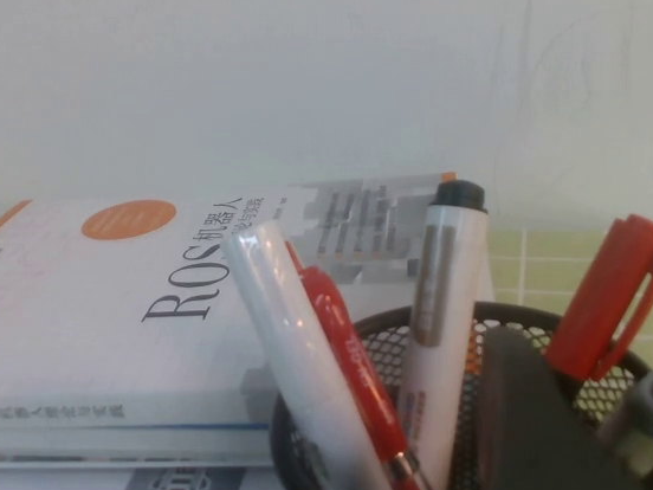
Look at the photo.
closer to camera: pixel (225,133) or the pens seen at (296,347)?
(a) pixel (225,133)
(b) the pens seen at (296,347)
b
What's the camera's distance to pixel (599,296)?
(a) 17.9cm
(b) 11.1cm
a
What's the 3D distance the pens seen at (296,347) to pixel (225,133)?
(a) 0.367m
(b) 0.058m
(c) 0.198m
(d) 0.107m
a
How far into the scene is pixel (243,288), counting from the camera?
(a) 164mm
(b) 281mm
a
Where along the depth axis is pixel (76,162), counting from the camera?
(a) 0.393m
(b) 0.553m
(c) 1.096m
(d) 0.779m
b
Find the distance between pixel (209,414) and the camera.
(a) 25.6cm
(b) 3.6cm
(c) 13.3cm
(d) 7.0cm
a
